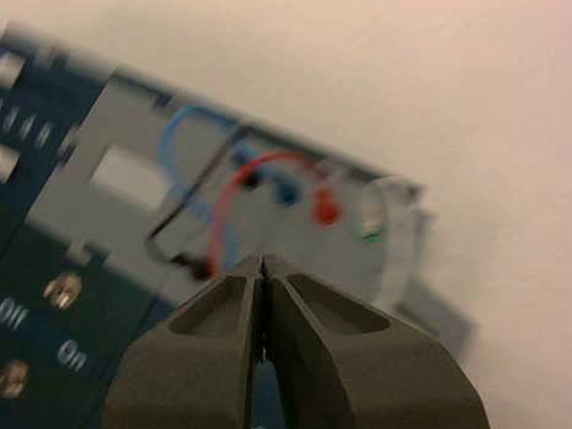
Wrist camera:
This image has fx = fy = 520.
what depth is the point at (150,24) at
(in mm)
423
Give an estimate of the distance between the point at (150,24) and the point at (133,60). (in mm)
36
How much distance separates the camera from the point at (203,146)? (in mm)
291
Say the depth of the point at (133,60). (in mm)
416
Which one is closer to the lens, the point at (494,148) or the point at (26,155), in this image?
point at (26,155)
Estimate the camera's range to the point at (178,18). (in mm)
421
Find the depth of the point at (427,113). (in mm)
369
